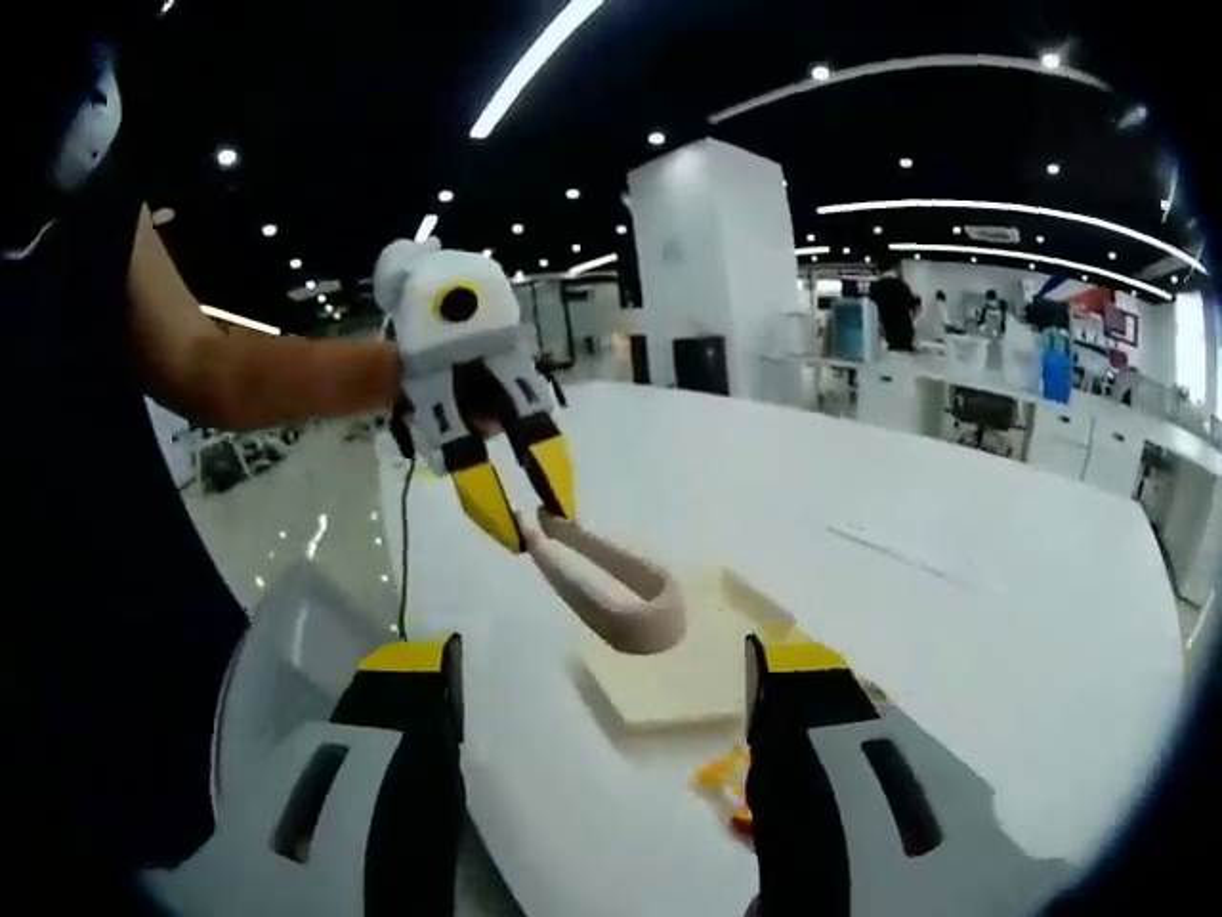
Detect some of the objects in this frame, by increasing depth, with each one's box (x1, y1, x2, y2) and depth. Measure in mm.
- cream square tray: [579, 567, 804, 730], 334 mm
- white cabinet: [857, 365, 922, 434], 1940 mm
- white cabinet: [754, 355, 806, 407], 3068 mm

